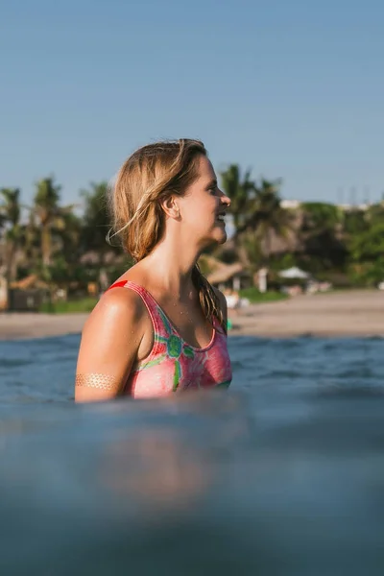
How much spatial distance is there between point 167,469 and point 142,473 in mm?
25

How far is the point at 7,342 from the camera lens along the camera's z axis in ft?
24.5

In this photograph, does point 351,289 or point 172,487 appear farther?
point 351,289

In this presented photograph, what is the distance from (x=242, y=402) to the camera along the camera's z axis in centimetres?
99

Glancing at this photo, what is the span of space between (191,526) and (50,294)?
43.7 metres

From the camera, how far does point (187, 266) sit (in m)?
2.81

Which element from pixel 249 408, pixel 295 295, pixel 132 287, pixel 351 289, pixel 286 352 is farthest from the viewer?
pixel 351 289

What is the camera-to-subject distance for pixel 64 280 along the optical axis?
45688mm

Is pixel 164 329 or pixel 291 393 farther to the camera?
pixel 164 329

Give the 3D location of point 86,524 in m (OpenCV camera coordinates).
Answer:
(-0.07, 0.16, 0.61)

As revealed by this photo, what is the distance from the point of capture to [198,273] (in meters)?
3.02

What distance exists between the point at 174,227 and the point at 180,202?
3.7 inches

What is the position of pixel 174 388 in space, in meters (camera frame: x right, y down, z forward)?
(-0.05, 0.29, 2.59)

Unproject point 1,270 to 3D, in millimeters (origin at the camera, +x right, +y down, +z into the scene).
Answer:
(-11782, -1098, 55062)

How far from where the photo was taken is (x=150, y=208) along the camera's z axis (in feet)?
8.88

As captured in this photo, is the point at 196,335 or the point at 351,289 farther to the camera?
the point at 351,289

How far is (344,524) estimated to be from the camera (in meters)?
0.61

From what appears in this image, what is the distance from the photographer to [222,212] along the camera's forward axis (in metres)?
2.77

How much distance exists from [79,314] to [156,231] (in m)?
21.0

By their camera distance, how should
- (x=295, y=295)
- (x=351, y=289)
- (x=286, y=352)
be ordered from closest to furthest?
1. (x=286, y=352)
2. (x=295, y=295)
3. (x=351, y=289)

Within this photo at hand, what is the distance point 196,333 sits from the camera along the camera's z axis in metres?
2.80

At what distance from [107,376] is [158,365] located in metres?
0.23

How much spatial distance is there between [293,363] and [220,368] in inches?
136
